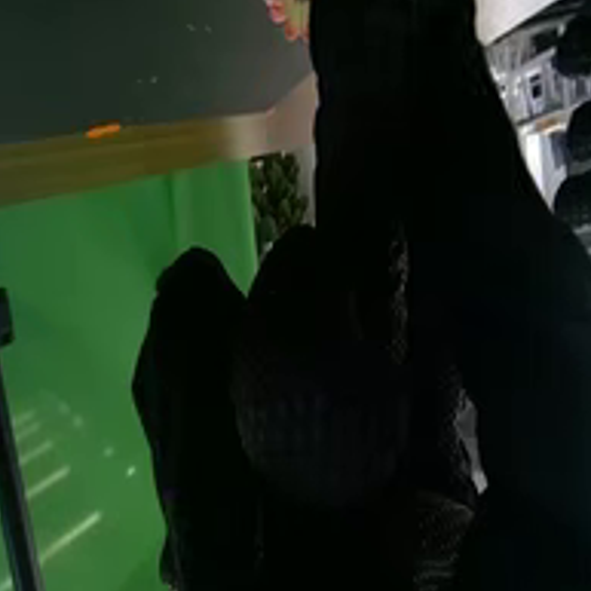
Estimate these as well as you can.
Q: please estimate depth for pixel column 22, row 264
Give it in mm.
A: 1033 millimeters
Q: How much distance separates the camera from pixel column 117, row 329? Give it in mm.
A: 1204 millimeters
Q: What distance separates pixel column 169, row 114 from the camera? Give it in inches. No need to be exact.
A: 11 inches
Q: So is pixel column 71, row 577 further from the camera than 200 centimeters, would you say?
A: no
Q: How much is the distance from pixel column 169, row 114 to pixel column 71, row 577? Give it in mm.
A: 1124 millimeters
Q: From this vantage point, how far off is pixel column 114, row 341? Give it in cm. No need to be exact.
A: 120 centimeters
